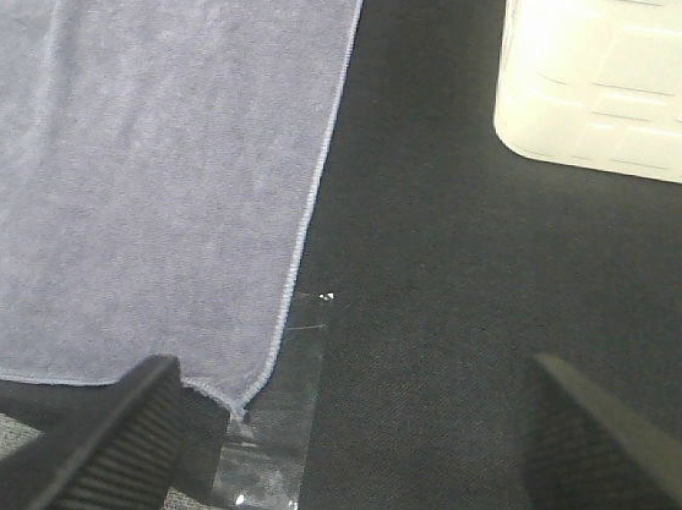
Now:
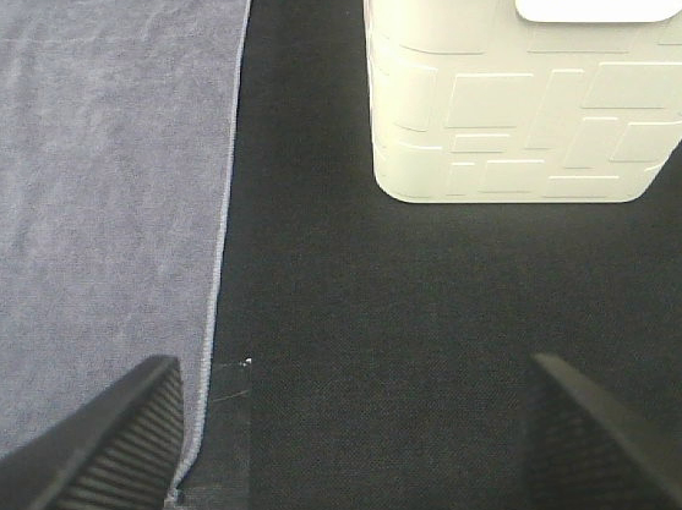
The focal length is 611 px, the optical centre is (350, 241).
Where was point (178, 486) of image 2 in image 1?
[245, 406]
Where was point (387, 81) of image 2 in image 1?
[536, 20]
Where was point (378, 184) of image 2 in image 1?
[496, 131]
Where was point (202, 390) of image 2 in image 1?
[281, 316]
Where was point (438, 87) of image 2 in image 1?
[596, 36]
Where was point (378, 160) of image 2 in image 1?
[502, 106]
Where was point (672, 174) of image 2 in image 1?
out of view
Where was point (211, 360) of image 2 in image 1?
[293, 287]
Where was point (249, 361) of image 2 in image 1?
[330, 296]
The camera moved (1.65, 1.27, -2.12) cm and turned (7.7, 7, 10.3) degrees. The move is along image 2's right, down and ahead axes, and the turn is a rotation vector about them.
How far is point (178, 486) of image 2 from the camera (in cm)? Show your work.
In image 1: (245, 406)
Lens distortion: small
With the camera's turn undone = (245, 406) rotated by (-7.7, -7, -10.3) degrees = (201, 528)
Shift in y = 528 - 486 = 42 px
Pixels from centre = 528 - 241 = 287 px
Depth = (focal length × move down - pixels from centre × move ahead) / shift = (611 × 1.27 - 287 × (-2.12)) / 42 = (775.97 - (-608.44)) / 42 = 1384.41 / 42 = 33.0 cm
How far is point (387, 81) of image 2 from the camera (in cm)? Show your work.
In image 1: (536, 20)
Lens distortion: small
With the camera's turn undone = (536, 20) rotated by (-7.7, -7, -10.3) degrees = (419, 92)
Shift in x = 419 - 387 = 32 px
Pixels from centre = 419 - 350 = 69 px
Depth = (focal length × move right - pixels from centre × move ahead) / shift = (611 × 1.65 - 69 × (-2.12)) / 32 = (1008.15 - (-146.28)) / 32 = 1154.43 / 32 = 36.1 cm
